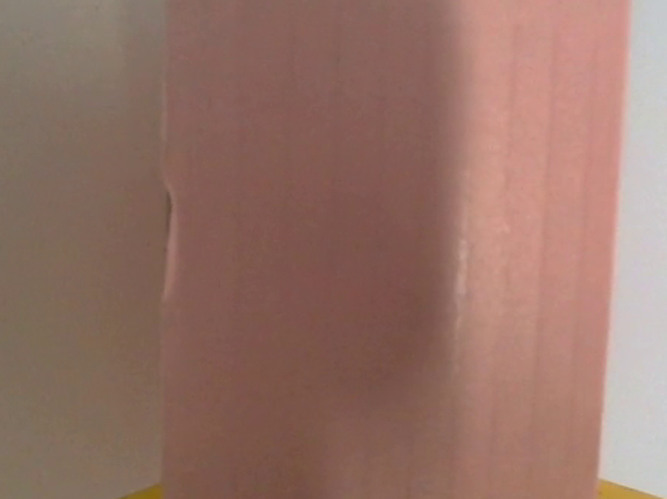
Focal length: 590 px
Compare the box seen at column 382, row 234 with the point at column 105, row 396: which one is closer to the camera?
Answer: the box seen at column 382, row 234
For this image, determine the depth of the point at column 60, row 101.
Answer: 102 mm
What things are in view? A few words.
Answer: Pink cardboard-like object, pale background, yellow edges
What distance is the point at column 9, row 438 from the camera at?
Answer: 102 mm
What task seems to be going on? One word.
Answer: Unclear
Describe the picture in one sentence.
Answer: A close-up of a pinkish, cardboard-like surface with faint vertical ridges, partly in shadow, against a pale background with bits of yellow at the bottom corners.
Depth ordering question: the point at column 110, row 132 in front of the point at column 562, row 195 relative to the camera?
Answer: no
